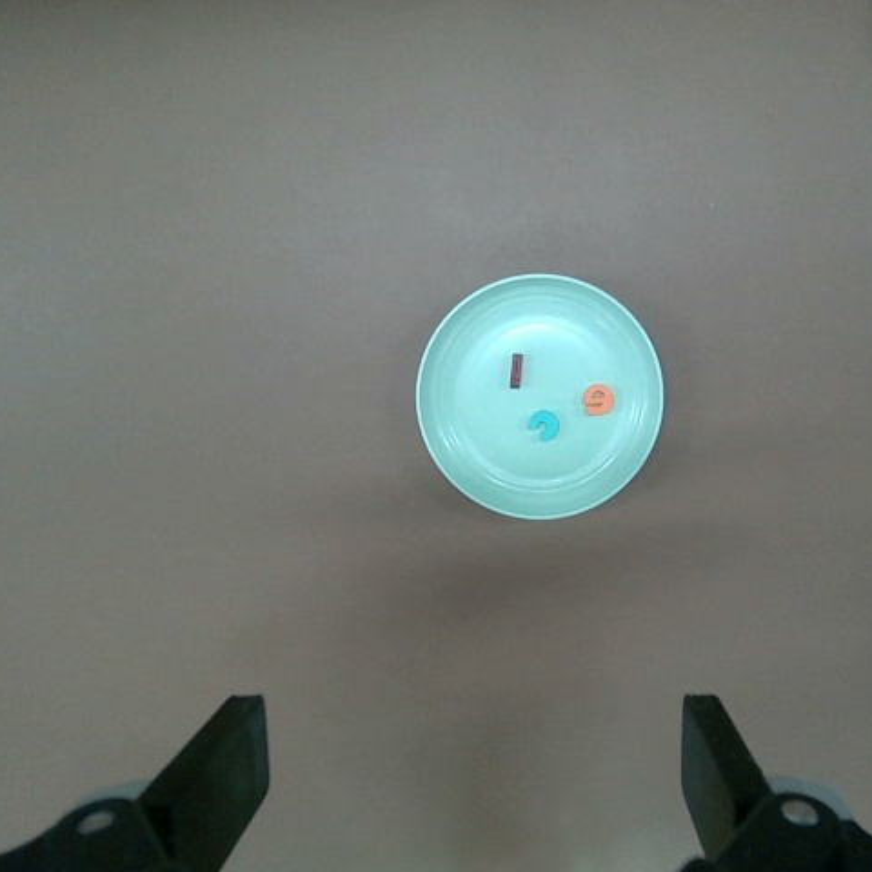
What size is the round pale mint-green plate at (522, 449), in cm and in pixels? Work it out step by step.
Real size ~ 19.7 cm
Opposite edges: (416, 396), (662, 396)
Size in the image = 662 - 416 = 246 px
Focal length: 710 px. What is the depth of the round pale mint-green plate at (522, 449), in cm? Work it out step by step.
Depth = focal length * real size / size in the image = 710 * 19.7 / 246 = 56.9 cm
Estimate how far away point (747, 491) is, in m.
0.603
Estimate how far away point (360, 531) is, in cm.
60.8
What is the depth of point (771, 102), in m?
0.549
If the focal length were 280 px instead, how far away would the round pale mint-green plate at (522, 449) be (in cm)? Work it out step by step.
Depth = focal length * real size / size in the image = 280 * 19.7 / 246 = 22.4 cm
